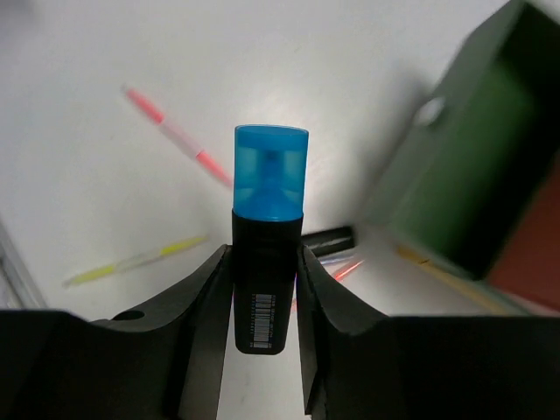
Of the spot at pixel (36, 202) and the spot at pixel (476, 191), which has the smaller depth?
A. the spot at pixel (36, 202)
B. the spot at pixel (476, 191)

B.

How much further from the lens than the spot at pixel (196, 349) is the spot at pixel (70, 215)?
A. 27 centimetres
B. 18 centimetres

A.

is the camera less than 70 centimetres away from the spot at pixel (176, 191)
A. No
B. Yes

B.

Please determine how far apart the spot at pixel (476, 191) and the spot at pixel (70, 215) are.
A. 23 centimetres
B. 63 centimetres
C. 38 centimetres

C.

what depth is the spot at pixel (227, 132) at
A. 73 centimetres
B. 151 centimetres
C. 35 centimetres

C.

Estimate the distance that separates the spot at pixel (36, 202) and the spot at pixel (227, 132).
A. 37 centimetres
B. 20 centimetres
C. 67 centimetres

B.

Is the spot at pixel (492, 192) less than 18 centimetres out from the lens?
A. No
B. Yes

A.

